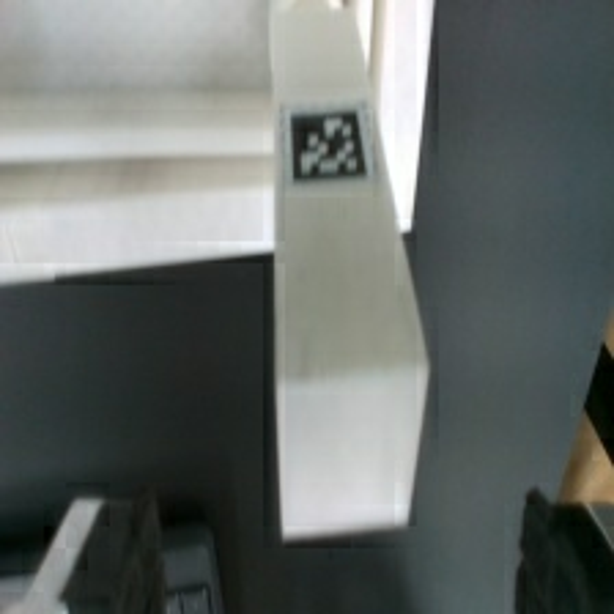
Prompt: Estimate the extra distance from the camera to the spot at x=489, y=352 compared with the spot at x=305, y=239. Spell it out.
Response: One hundred eighty-five millimetres

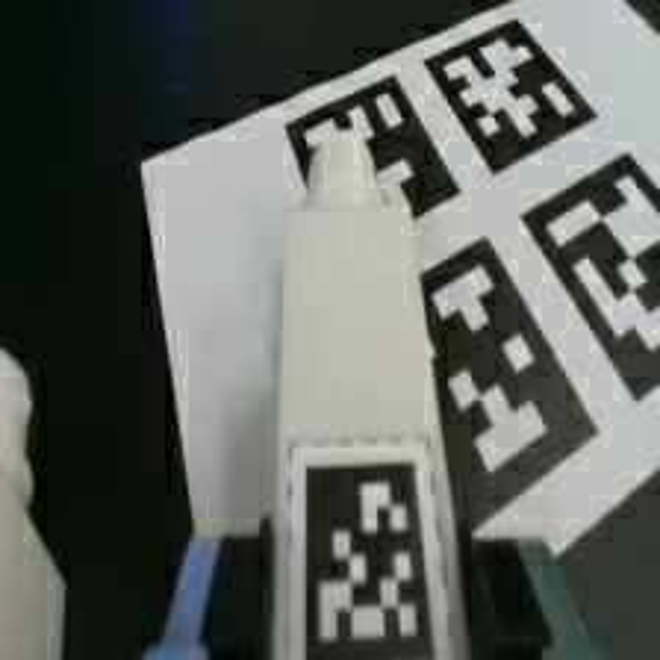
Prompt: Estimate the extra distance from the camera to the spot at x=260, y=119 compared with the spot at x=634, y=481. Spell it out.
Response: Sixty-six millimetres

